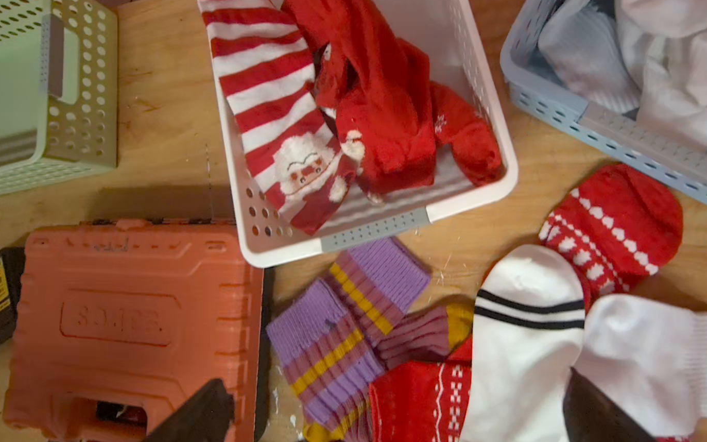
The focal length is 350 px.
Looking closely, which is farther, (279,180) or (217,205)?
(217,205)

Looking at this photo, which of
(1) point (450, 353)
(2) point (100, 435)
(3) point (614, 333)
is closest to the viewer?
(3) point (614, 333)

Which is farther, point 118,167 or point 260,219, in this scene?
point 118,167

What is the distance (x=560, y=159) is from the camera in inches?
10.84

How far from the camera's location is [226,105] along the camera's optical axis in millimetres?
299

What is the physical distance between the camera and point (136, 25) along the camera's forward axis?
0.464 meters

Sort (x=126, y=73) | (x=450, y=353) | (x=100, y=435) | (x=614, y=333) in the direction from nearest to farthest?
(x=614, y=333) → (x=450, y=353) → (x=100, y=435) → (x=126, y=73)

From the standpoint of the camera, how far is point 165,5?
1.476 feet

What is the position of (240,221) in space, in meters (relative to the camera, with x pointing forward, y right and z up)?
(0.281, -0.084, 0.001)

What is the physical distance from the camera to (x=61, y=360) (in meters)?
0.380

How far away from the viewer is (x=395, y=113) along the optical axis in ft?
0.794

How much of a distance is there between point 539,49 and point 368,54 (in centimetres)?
15.8

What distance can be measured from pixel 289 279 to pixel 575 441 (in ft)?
0.981

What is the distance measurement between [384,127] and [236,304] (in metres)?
0.189

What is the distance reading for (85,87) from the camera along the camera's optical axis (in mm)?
425

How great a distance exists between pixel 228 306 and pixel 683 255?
373mm

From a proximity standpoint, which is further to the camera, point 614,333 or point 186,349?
point 186,349

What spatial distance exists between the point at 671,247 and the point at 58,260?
1.818ft

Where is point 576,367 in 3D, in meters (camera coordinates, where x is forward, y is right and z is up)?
(0.235, 0.161, -0.098)

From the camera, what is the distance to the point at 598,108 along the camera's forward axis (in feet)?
0.641

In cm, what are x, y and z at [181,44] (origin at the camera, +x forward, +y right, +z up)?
(43.6, -20.2, 20.0)

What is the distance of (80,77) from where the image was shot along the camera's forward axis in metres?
0.419

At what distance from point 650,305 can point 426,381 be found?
0.176 m
